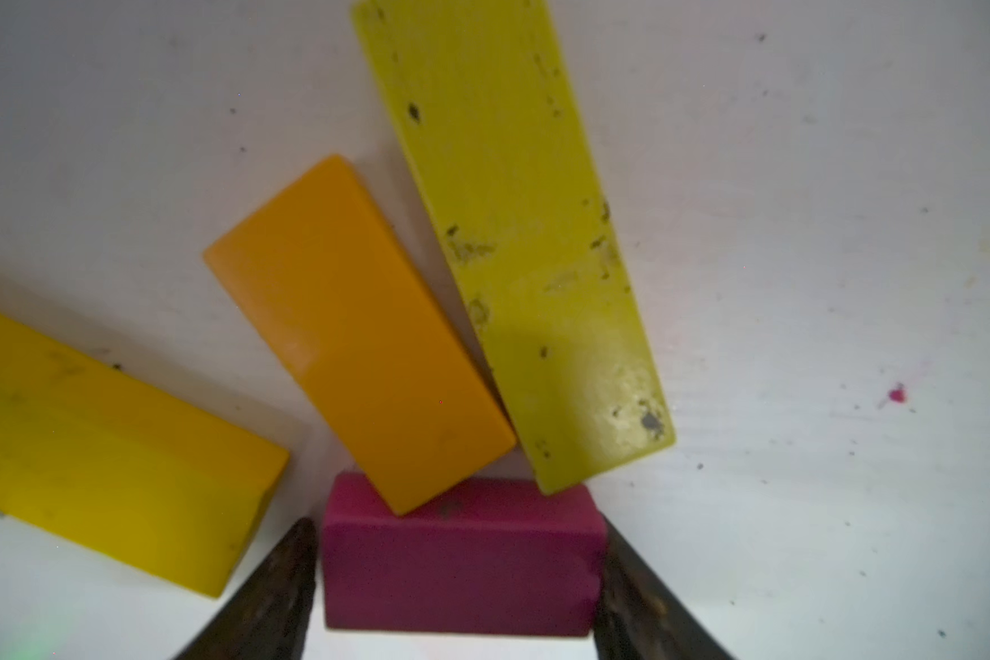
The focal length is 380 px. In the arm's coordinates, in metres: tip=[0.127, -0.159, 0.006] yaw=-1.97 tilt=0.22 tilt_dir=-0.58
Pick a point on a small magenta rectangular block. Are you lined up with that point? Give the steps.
Small magenta rectangular block: pixel (490, 562)
Where the gripper would land: (445, 529)
Error right in the picture ~ 0.009 m
Error up in the picture ~ 0.006 m (measured parallel to the ground, though from here the point appears below the landing spot)
Picture right, in the arm's axes = (cos(yaw), sin(yaw)) = (cos(-1.97), sin(-1.97)) = (-0.389, -0.921)
Picture up, in the arm's axes = (-sin(yaw), cos(yaw)) = (0.921, -0.389)
Move = error right * picture right + error up * picture up = 0.009 * (-0.389, -0.921) + 0.006 * (0.921, -0.389) = (0.002, -0.011) m
Target = tip + move = (0.127, -0.159) + (0.002, -0.011) = (0.129, -0.170) m
Distance to move = sqrt(0.002**2 + (-0.011)**2) = 0.011 m
Lined up (within 0.02 m)? 0.011 < 0.02, so yes
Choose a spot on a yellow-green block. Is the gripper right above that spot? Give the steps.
Yellow-green block: pixel (460, 41)
Where the gripper would land: (445, 529)
Error right in the picture ~ 0.002 m
Error up in the picture ~ 0.098 m
Picture right, in the arm's axes = (cos(yaw), sin(yaw)) = (cos(-1.97), sin(-1.97)) = (-0.389, -0.921)
Picture up, in the arm's axes = (-sin(yaw), cos(yaw)) = (0.921, -0.389)
Move = error right * picture right + error up * picture up = 0.002 * (-0.389, -0.921) + 0.098 * (0.921, -0.389) = (0.089, -0.040) m
Target = tip + move = (0.127, -0.159) + (0.089, -0.040) = (0.216, -0.199) m
Distance to move = sqrt(0.089**2 + (-0.040)**2) = 0.098 m
Lined up (within 0.02 m)? 0.098 >= 0.02, so no
